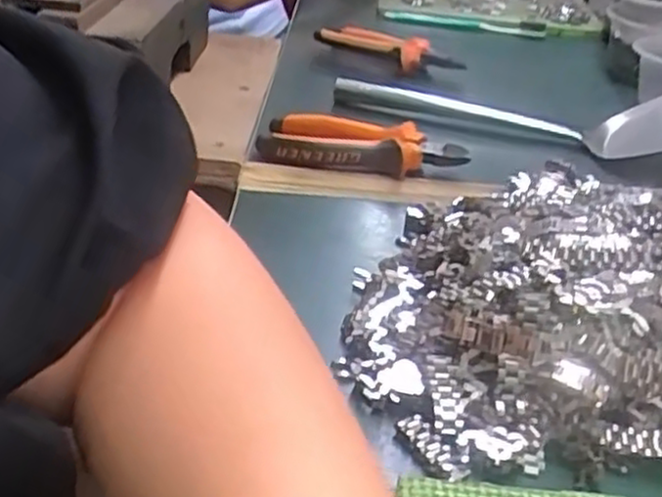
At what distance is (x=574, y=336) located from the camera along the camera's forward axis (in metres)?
0.361

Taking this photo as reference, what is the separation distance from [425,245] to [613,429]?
162mm

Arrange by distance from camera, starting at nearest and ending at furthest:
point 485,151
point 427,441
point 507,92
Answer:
1. point 427,441
2. point 485,151
3. point 507,92

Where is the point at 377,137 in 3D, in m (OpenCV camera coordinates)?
(0.035, -0.083, 0.565)

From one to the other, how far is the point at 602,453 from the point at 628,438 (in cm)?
1.4

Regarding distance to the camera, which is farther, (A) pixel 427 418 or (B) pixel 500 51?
(B) pixel 500 51

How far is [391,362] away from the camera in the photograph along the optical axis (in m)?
0.365

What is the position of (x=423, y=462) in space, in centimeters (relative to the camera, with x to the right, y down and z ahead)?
(4.0, 9.3, 33.0)

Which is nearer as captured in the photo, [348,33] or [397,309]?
[397,309]

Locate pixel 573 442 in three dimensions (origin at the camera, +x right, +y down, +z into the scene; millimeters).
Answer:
(107, 86, 336)

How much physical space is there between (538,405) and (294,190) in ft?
0.851

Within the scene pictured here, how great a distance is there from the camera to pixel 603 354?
35.6cm

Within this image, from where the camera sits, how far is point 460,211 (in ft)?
1.577

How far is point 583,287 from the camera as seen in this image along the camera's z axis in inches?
15.01

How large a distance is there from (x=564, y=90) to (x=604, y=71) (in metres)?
0.073

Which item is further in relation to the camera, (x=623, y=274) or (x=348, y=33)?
(x=348, y=33)

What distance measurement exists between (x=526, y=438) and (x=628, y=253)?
0.133 meters

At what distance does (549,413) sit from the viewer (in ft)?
1.125

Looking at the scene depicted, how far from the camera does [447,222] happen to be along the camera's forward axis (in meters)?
0.480

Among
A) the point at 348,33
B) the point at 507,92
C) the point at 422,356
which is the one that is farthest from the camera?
the point at 507,92

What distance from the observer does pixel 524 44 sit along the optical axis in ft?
3.049

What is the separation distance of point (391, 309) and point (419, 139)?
0.193 metres

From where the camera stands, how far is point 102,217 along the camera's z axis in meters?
0.222
